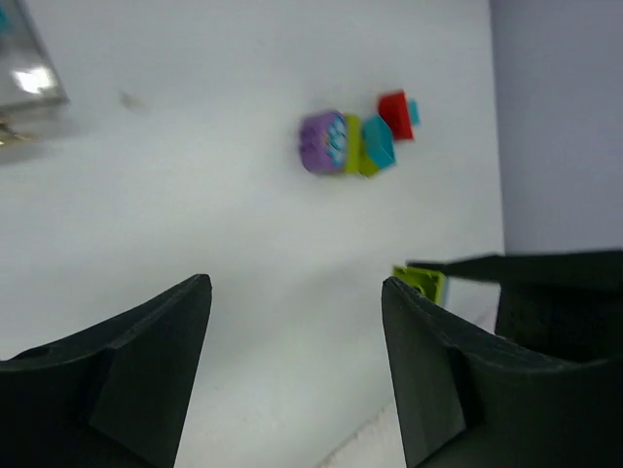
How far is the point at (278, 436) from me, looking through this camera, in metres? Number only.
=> 0.419
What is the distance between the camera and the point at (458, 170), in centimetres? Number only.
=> 60.9
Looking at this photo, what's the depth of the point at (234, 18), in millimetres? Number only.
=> 342
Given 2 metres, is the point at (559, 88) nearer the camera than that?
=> yes
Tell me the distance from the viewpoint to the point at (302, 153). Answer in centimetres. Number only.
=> 39.9
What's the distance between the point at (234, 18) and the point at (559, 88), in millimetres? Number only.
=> 568
